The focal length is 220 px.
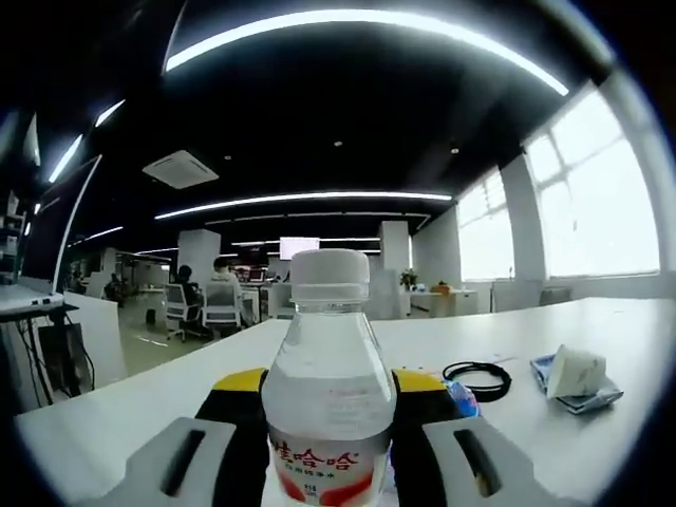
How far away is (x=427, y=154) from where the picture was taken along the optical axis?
2950 mm

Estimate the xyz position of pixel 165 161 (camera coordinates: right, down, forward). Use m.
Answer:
(-2.555, -1.649, 2.391)

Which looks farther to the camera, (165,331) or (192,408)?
(165,331)

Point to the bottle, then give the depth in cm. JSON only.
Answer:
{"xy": [329, 380], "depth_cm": 7.2}

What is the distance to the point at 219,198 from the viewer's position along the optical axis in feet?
13.77

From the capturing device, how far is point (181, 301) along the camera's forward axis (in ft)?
9.46

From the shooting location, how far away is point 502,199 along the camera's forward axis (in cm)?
270.8

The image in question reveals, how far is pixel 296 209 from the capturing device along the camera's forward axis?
214.09 inches

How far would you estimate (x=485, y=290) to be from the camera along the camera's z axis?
320.1 cm

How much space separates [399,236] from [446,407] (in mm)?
6473

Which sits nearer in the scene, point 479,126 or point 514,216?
point 479,126

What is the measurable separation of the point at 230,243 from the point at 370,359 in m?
6.19

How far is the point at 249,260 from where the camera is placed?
382.8cm

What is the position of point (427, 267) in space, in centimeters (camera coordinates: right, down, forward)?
(280.4, -4.0, 621.7)

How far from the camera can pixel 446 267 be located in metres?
5.03

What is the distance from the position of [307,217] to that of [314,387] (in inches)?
234.33

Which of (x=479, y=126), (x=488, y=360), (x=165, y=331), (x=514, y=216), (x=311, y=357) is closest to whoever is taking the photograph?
(x=311, y=357)

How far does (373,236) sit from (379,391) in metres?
6.40

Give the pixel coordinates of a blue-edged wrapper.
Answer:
(592, 401)
